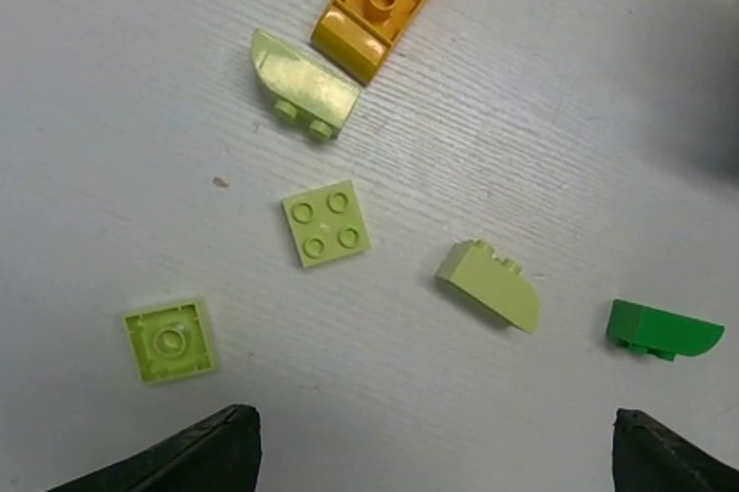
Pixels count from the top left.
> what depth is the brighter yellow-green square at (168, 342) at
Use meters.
0.299 meters
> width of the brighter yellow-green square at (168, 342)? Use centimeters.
3.5 centimeters
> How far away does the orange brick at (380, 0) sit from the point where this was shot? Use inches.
11.8 inches
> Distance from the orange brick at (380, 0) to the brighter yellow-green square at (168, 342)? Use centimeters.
17.6 centimeters
